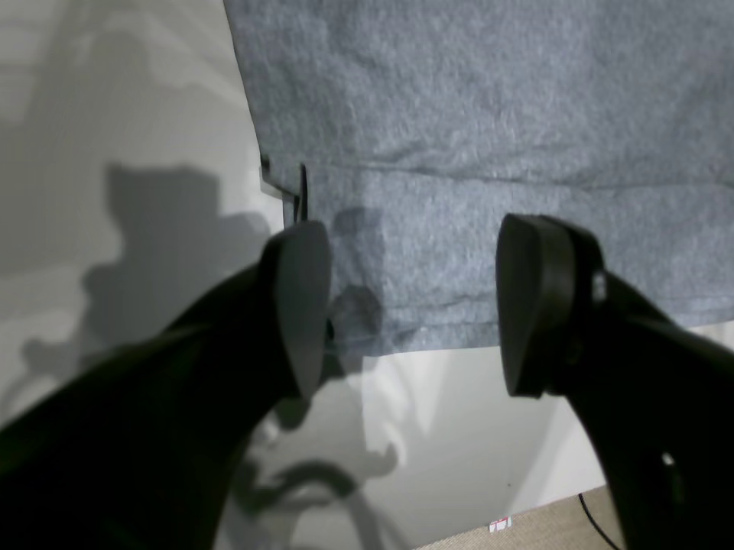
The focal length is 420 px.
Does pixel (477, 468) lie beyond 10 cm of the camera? yes
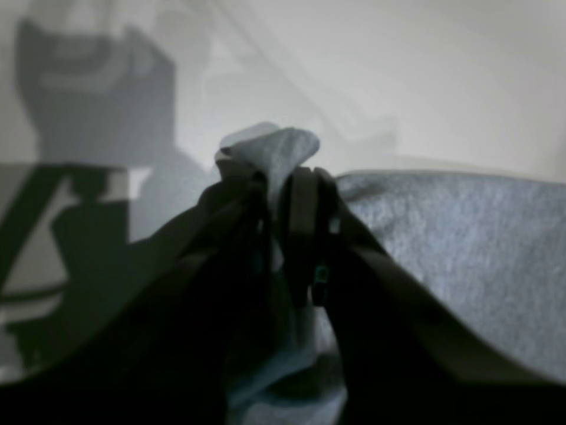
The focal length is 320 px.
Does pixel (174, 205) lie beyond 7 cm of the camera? yes
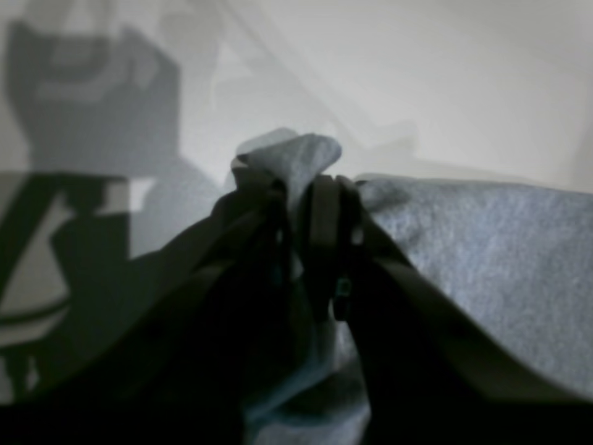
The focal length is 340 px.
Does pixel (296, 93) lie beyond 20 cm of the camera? no
